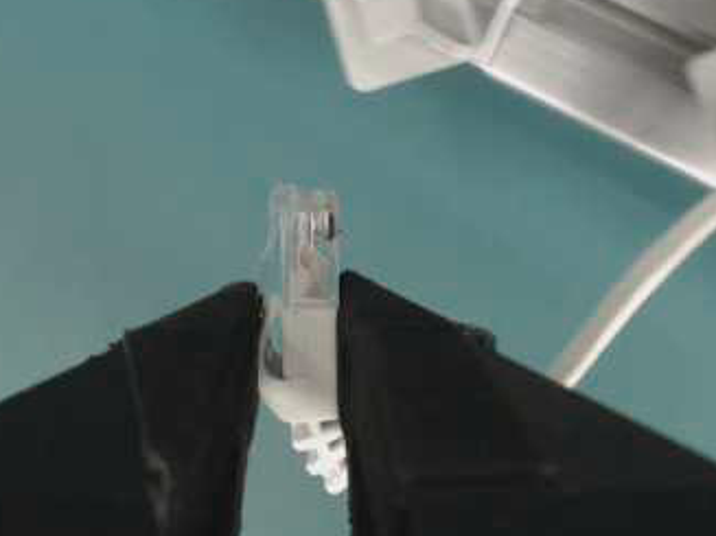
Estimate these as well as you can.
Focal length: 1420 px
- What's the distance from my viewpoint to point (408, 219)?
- 252 millimetres
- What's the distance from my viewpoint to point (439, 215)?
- 250 millimetres
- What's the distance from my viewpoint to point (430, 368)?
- 113 millimetres
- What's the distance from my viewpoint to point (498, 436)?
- 98 millimetres
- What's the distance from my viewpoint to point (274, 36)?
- 256 millimetres
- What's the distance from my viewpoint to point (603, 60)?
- 205 millimetres
